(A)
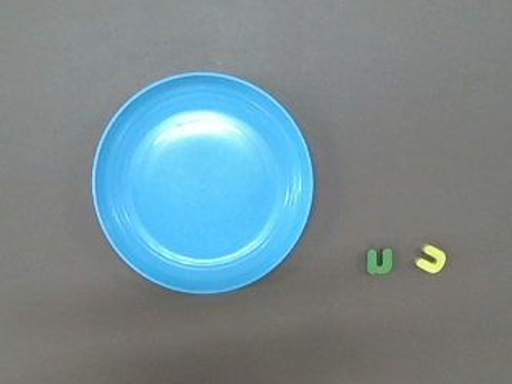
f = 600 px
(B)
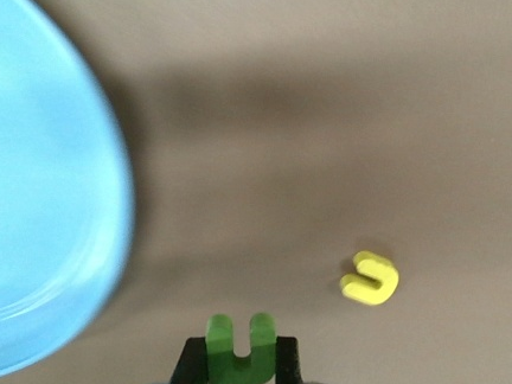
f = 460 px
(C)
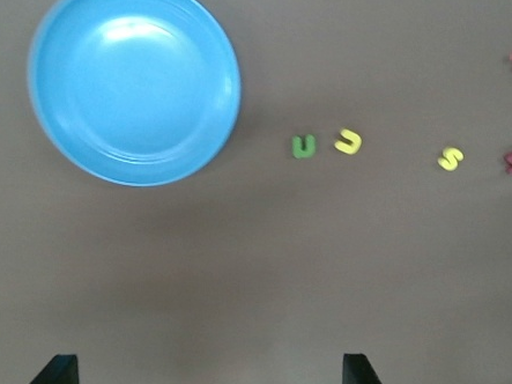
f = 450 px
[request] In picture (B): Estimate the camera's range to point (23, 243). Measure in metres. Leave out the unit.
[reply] 0.209
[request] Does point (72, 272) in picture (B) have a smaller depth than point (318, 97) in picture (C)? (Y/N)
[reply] Y.
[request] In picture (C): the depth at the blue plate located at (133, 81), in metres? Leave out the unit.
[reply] 0.442
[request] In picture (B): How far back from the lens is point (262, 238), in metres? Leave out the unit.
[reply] 0.217
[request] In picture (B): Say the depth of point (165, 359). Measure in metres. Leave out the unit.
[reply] 0.240
